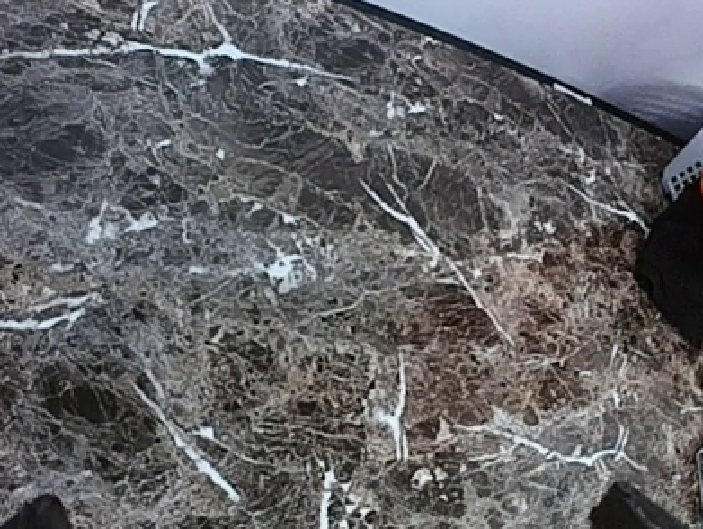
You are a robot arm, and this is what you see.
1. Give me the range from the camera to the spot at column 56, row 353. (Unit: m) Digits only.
0.294
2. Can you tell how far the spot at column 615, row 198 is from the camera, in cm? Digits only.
60.1
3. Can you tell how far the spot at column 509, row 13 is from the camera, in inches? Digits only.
21.7
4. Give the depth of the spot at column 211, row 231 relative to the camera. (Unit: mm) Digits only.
362
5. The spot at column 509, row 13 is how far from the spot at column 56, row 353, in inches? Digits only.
19.5
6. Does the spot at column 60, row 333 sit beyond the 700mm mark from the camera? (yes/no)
no
